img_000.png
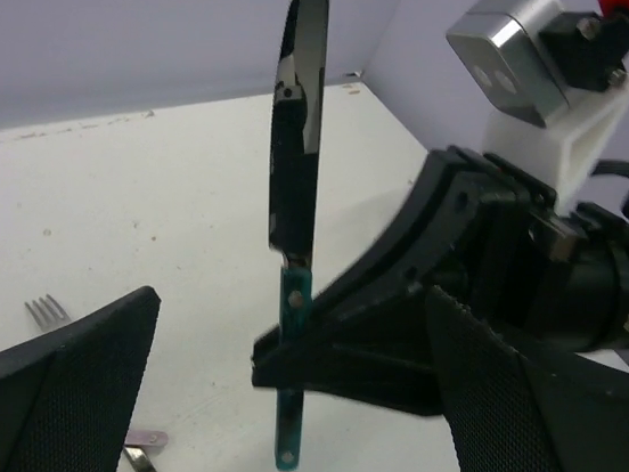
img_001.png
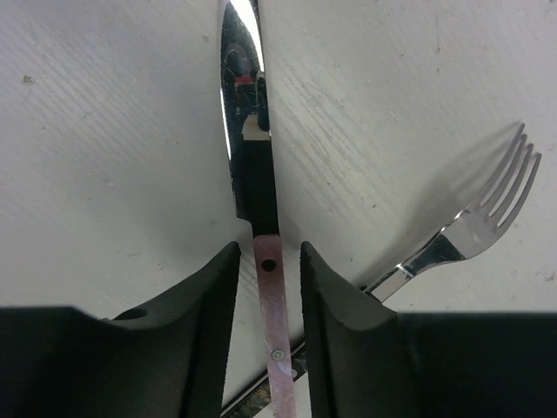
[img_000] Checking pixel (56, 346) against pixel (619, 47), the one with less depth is pixel (56, 346).
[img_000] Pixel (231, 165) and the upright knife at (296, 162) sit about 49.2cm from each other.
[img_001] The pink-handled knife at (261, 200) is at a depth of 13.8cm.
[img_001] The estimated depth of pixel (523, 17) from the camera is 13.1cm.
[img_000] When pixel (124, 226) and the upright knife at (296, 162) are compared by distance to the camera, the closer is the upright knife at (296, 162).
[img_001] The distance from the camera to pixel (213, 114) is 13.0cm.
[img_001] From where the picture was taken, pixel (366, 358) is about 3.1cm away.
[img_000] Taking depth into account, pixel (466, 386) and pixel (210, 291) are 41.3cm apart.
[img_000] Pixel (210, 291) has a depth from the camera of 49.3cm.
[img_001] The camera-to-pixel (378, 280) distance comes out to 15.9cm.
